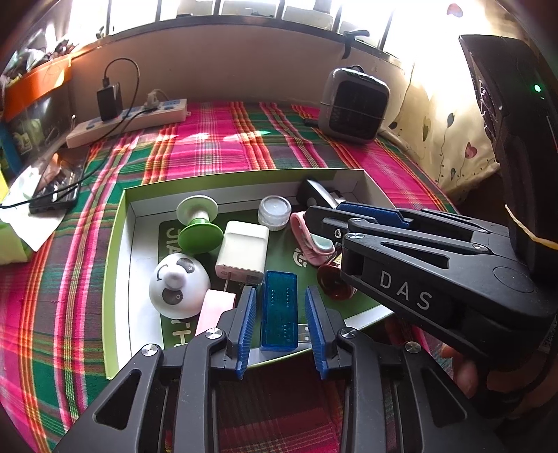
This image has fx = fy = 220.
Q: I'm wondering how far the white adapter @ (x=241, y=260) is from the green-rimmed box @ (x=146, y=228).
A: 9.6 cm
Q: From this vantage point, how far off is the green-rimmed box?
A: 16.2 cm
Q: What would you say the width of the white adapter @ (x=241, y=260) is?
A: 3.1 cm
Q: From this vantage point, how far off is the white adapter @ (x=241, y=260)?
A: 13.8 cm
